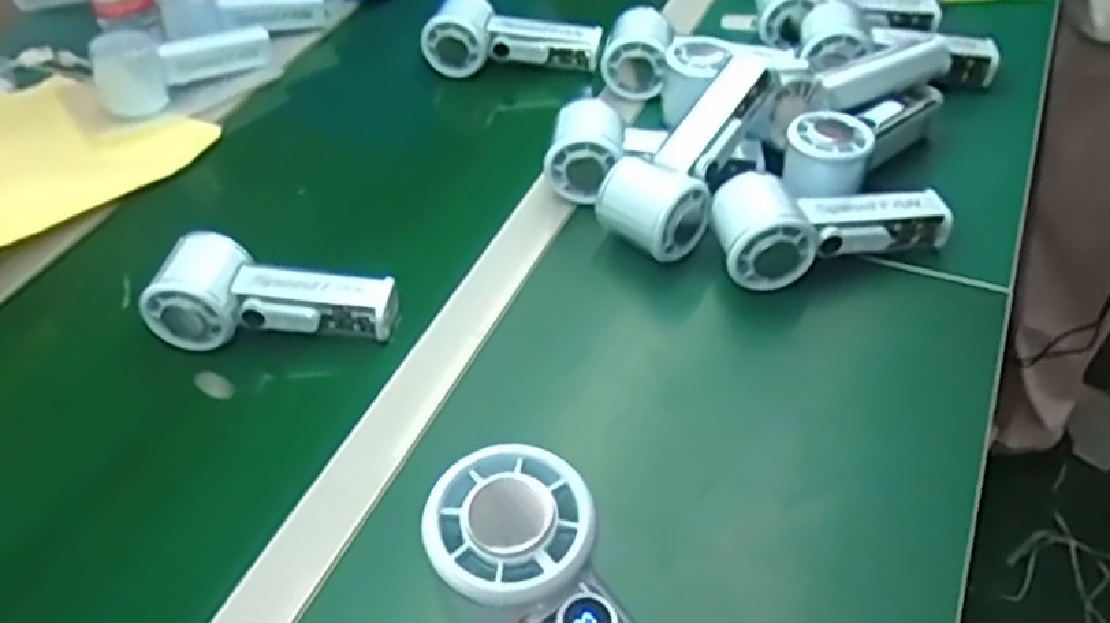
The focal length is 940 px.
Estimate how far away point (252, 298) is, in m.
0.575
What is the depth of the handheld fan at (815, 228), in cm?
61.1
